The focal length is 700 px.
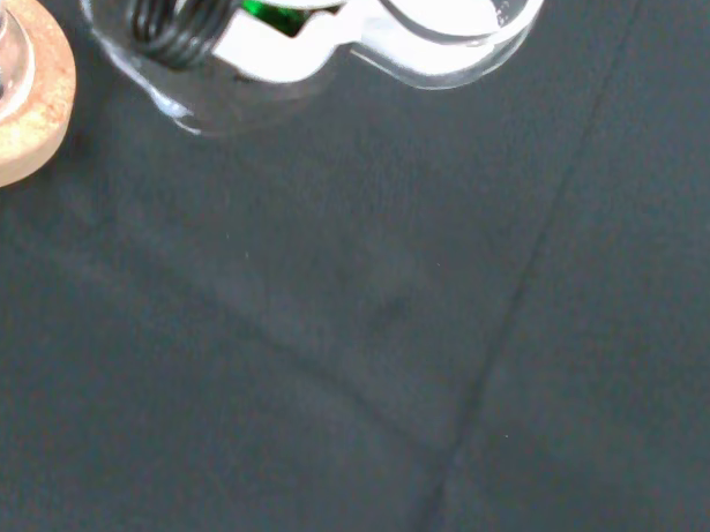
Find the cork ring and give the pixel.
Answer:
[27,113]

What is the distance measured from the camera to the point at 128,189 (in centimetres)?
29.8

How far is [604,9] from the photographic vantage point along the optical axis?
1.526ft

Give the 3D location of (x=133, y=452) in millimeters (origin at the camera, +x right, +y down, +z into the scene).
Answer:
(-87, 73, 278)

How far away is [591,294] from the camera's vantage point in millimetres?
408

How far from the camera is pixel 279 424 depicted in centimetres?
30.7

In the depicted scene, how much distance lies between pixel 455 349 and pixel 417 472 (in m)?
0.064

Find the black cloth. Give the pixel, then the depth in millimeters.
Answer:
(364, 338), 335 millimeters

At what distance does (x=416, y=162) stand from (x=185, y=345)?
15.5 centimetres

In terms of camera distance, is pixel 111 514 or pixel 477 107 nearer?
pixel 111 514

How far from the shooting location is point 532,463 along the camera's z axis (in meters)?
0.365

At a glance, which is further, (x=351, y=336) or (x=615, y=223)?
(x=615, y=223)

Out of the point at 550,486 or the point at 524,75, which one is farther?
the point at 524,75

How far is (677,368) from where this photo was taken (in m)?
0.428

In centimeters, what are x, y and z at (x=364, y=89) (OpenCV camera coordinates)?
(0.5, -9.1, 36.4)

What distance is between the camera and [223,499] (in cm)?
29.0

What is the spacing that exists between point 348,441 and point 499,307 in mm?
113

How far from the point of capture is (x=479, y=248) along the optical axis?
0.378 metres

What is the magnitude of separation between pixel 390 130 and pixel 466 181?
0.169ft
